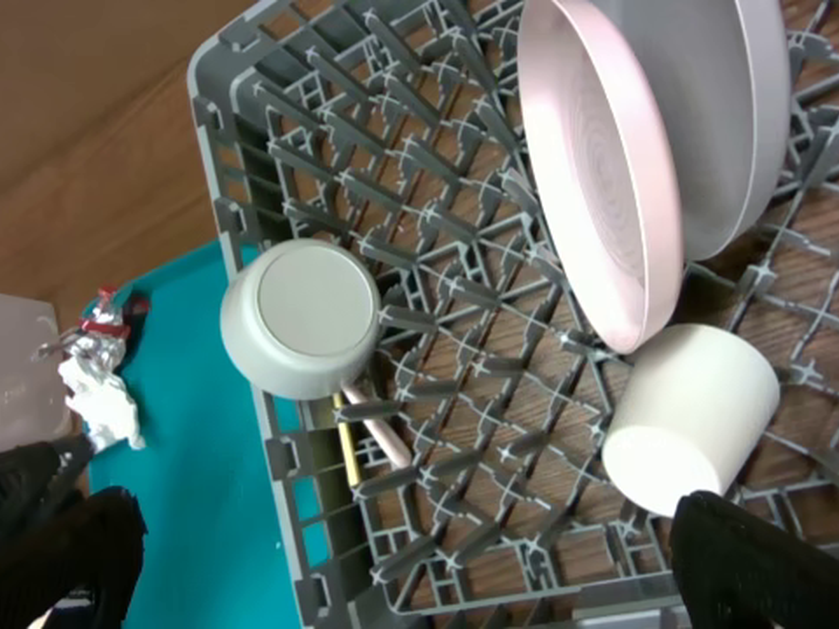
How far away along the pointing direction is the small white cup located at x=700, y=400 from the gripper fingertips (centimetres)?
16.1
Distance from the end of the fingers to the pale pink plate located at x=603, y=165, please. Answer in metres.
0.294
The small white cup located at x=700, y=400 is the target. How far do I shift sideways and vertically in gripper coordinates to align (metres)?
right by 0.142, down by 0.083
